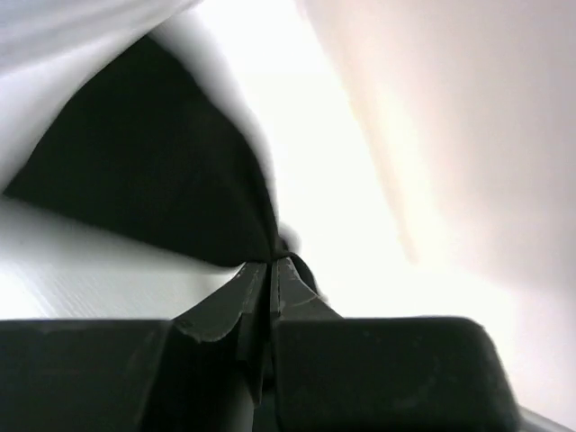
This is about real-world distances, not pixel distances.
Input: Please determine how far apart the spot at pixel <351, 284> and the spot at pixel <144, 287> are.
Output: The Euclidean distance from the spot at pixel <351, 284> to the spot at pixel <144, 287> measures 31 cm.
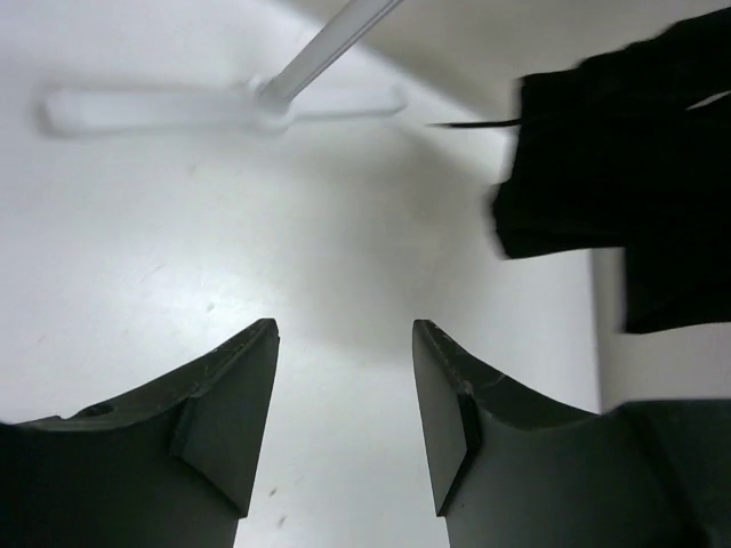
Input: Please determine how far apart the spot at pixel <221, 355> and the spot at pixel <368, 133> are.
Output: The Euclidean distance from the spot at pixel <221, 355> to the spot at pixel <368, 133> measures 46 cm.
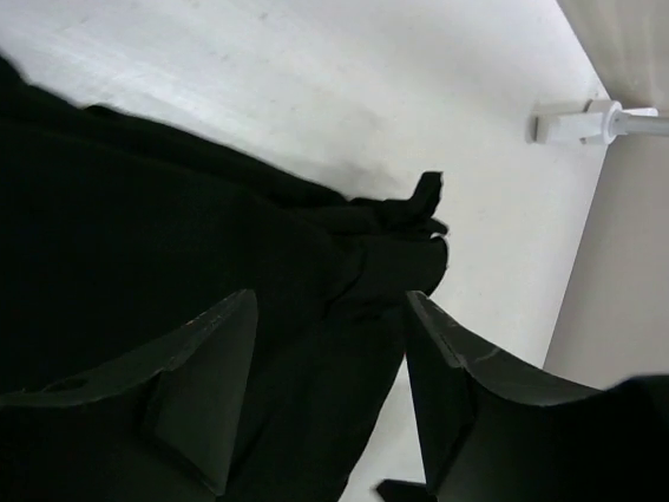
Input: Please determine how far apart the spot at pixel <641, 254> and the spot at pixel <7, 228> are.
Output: The Euclidean distance from the spot at pixel <641, 254> to the spot at pixel <7, 228> measures 78 cm.
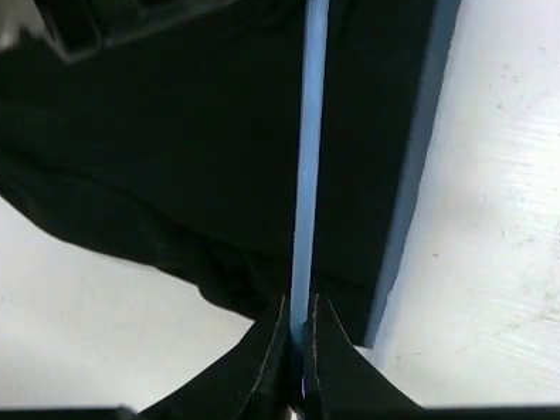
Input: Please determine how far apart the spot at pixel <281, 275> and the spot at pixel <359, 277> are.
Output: The Euclidean distance from the spot at pixel <281, 275> to the spot at pixel <359, 277> measures 4 cm.
